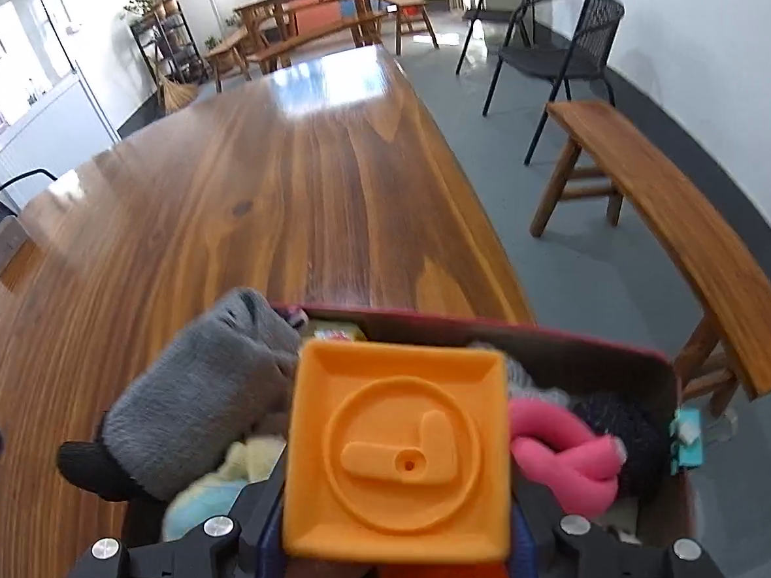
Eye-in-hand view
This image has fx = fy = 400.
(1) Can you tell how far the bench seen at (696, 240) is from the camera? Tell me briefly.
Solution: From the lens, the bench seen at (696, 240) is about 63.3 centimeters away.
(2) Give the pixel coordinates of an orange cube.
Solution: (396, 449)
